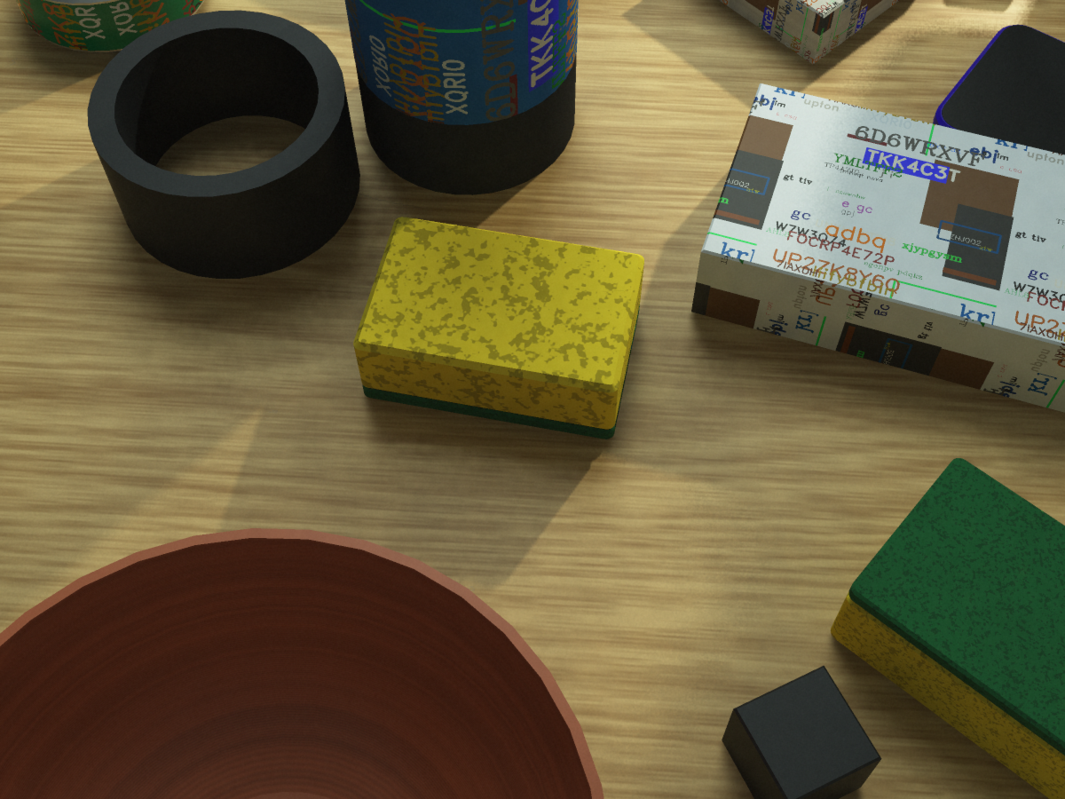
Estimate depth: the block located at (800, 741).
Approximately 37.9 cm.
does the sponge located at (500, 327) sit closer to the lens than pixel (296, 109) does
yes
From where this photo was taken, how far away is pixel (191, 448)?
Depth: 46.8 cm.
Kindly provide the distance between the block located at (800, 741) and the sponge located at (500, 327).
Around 16.9 cm, point to point.
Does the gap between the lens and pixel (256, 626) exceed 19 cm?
yes
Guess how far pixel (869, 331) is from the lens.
It's about 47.1 cm away.
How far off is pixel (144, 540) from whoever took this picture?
It's about 44.9 cm away.
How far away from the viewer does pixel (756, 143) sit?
It's roughly 49.2 cm from the lens.
